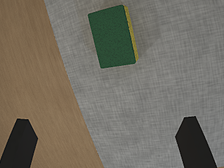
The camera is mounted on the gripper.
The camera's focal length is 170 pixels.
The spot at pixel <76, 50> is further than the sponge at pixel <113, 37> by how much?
0.076 m

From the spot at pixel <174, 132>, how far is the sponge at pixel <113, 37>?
0.258 m

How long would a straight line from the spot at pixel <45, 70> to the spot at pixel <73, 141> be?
0.657 m

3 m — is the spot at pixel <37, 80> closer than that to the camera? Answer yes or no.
yes

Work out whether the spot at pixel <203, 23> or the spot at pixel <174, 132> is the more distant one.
the spot at pixel <174, 132>

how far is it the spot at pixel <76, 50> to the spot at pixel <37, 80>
1.056 m

